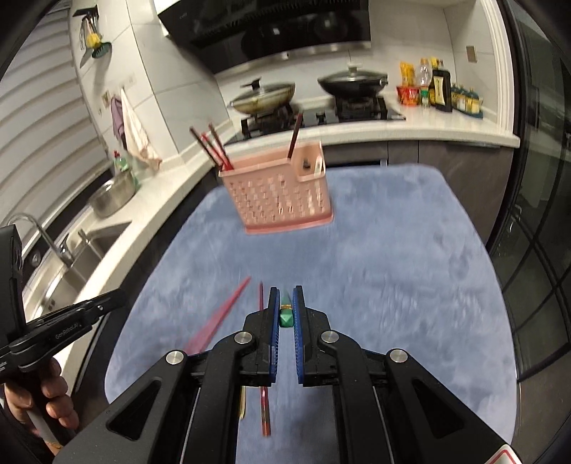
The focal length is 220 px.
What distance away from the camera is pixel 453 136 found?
0.55 metres

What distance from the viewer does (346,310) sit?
286mm

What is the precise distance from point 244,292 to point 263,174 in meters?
0.20

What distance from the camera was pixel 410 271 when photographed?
298mm

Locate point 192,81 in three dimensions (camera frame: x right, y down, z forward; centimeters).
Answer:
(-48.1, -80.3, 83.5)

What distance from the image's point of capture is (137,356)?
0.29 m

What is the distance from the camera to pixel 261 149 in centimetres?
74.9

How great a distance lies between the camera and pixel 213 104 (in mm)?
1033

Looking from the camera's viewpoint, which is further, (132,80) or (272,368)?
(132,80)

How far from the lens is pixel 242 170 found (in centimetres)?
35.4

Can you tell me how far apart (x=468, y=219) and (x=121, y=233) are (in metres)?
0.89

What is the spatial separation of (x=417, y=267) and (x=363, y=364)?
29.8 cm

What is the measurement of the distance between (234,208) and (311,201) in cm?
23.9

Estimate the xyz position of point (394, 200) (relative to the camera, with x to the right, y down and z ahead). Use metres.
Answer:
(0.226, -0.084, 0.423)

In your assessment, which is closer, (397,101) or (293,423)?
(293,423)

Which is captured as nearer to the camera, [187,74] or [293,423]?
[293,423]

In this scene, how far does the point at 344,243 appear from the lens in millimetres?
376
